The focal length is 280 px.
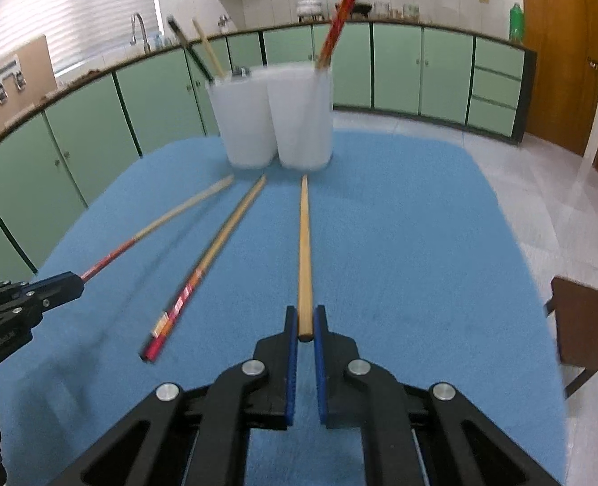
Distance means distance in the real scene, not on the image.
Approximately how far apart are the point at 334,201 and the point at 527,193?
1436mm

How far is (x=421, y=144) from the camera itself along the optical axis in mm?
366

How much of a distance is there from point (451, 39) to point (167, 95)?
1841 millimetres

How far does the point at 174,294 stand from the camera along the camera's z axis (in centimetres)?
21.2

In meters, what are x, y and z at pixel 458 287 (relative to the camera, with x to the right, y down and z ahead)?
(0.124, 0.035, 0.186)

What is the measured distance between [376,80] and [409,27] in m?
0.51

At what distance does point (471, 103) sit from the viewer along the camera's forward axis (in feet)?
4.83

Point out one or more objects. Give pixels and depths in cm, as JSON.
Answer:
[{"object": "fuzzy blue cloth", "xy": [415, 242], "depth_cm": 22.6}]

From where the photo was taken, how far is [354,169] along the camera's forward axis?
0.32 m

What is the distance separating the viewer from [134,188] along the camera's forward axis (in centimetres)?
36.6

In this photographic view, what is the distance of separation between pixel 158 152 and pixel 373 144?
15.40 inches

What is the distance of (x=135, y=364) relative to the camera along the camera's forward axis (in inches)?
6.53

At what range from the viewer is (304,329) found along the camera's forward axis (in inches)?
4.55

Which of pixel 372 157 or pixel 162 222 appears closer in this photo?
pixel 162 222

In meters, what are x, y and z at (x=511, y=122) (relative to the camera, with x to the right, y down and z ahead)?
(1.506, -0.873, 1.371)

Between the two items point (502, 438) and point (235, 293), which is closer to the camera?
point (502, 438)

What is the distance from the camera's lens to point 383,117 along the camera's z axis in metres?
1.87

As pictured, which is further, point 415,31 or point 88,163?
point 415,31
